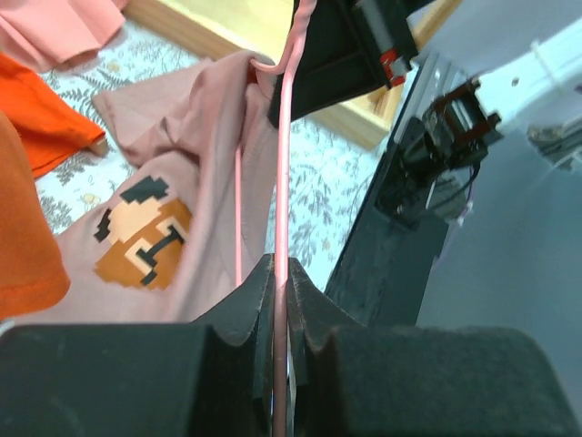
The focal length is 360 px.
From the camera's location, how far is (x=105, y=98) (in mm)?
411

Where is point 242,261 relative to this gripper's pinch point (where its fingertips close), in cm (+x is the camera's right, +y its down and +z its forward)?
(-3.6, 1.8, 17.6)

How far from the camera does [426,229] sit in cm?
49.9

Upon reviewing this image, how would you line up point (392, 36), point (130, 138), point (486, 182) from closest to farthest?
point (392, 36), point (130, 138), point (486, 182)

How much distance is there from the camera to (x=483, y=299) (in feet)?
1.60

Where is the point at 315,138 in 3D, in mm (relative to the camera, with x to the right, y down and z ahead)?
(43, -115, 495)

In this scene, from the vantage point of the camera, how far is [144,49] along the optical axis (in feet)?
1.50

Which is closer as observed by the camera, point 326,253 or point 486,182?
point 326,253

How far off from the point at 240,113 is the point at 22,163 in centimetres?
16.4

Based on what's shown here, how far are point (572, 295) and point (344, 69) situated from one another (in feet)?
1.89

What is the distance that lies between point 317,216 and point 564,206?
49.7 centimetres

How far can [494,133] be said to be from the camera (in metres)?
0.40

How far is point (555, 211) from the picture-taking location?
61.9cm

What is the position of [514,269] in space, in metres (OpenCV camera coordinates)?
(0.347, 0.071, 0.532)

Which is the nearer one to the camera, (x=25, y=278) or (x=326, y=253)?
(x=25, y=278)

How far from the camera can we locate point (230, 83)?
0.861 feet

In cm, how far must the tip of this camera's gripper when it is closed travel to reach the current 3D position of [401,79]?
12.1

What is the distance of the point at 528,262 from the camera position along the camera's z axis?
54.8cm

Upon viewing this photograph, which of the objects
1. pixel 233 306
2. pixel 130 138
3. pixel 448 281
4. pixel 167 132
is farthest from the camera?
pixel 448 281

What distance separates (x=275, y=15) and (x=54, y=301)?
1.770 ft

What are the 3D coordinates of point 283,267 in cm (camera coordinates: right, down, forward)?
(0.0, 1.5, 11.9)

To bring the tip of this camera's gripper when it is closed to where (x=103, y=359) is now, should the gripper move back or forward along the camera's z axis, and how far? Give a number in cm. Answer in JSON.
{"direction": "back", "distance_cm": 11.8}

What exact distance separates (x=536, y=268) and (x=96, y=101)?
2.166ft

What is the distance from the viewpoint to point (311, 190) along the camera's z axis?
0.46m

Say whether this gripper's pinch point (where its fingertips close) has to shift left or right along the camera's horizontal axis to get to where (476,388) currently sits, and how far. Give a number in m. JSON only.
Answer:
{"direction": "right", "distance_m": 0.018}

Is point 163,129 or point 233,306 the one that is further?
point 163,129

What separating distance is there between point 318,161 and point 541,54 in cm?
26.3
